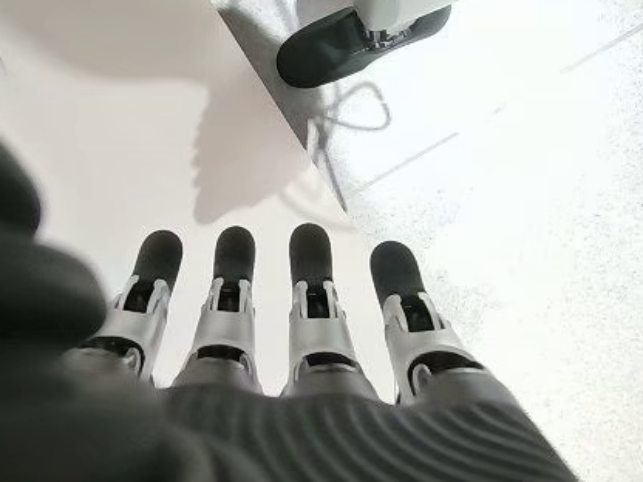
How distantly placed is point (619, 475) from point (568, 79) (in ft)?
1.405

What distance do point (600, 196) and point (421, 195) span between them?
162 millimetres

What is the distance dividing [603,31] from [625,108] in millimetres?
73

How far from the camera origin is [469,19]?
476 mm

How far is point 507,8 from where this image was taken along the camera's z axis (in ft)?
1.542

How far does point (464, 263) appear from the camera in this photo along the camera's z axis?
0.533 metres

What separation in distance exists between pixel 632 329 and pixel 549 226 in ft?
0.447

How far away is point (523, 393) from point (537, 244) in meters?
0.171

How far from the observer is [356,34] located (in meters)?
0.461

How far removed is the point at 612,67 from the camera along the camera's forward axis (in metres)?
0.474

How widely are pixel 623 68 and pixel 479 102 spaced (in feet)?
0.391

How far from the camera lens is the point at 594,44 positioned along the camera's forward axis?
471 millimetres

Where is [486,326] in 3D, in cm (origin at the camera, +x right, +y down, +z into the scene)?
(17.6, 9.5, 54.6)

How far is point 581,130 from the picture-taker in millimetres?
489

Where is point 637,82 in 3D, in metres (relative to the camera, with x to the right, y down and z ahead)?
(0.280, -0.142, 0.475)

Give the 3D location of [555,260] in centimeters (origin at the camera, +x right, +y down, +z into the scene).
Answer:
(23.3, 2.0, 52.1)

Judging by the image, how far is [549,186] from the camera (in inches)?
19.86

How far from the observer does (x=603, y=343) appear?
53.6 cm
